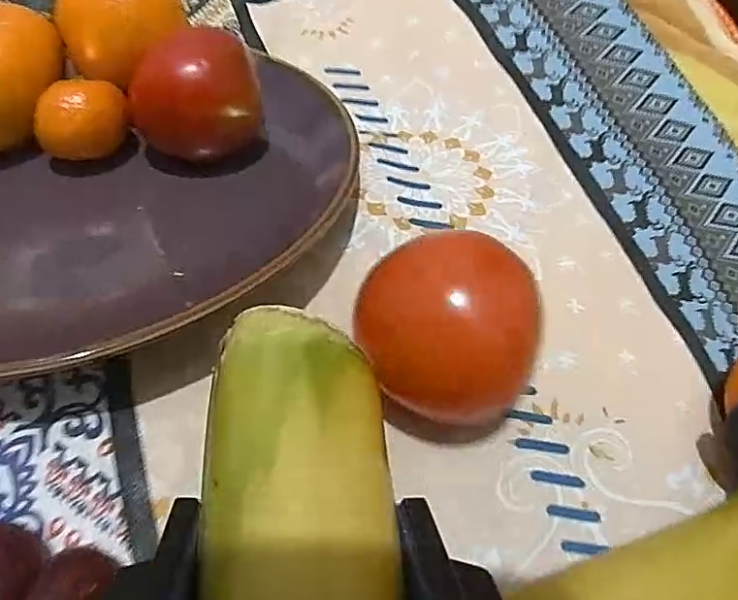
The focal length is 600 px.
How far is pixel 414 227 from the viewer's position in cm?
19.2

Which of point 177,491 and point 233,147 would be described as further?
point 233,147

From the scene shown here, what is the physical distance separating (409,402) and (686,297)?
0.115 meters

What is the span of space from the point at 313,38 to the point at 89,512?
0.704 feet

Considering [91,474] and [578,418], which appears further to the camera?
[578,418]

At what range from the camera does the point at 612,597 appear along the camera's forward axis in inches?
4.09

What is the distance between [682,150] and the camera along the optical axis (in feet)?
0.720

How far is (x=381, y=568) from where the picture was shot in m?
0.090

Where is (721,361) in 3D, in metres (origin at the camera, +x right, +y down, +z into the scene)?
(0.118, 0.017, 0.173)

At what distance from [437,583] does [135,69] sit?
19.4 cm

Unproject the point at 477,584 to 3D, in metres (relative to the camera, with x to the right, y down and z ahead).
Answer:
(0.018, 0.045, 0.086)

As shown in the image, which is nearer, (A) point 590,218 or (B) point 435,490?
(B) point 435,490

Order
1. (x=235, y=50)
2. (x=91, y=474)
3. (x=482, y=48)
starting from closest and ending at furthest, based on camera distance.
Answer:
1. (x=91, y=474)
2. (x=235, y=50)
3. (x=482, y=48)

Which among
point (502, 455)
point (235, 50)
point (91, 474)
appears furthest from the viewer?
point (235, 50)

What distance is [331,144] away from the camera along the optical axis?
19.4cm

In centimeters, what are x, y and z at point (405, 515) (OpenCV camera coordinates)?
(0.7, 4.0, 10.7)

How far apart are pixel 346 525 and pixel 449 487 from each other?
0.183ft

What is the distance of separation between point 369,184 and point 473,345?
0.299 feet

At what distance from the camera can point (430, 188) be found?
20.3 centimetres

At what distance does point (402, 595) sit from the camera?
0.300 ft

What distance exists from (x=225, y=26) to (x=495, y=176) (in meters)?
0.155

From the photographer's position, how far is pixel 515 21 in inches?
9.70

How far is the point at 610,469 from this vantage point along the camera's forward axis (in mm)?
149
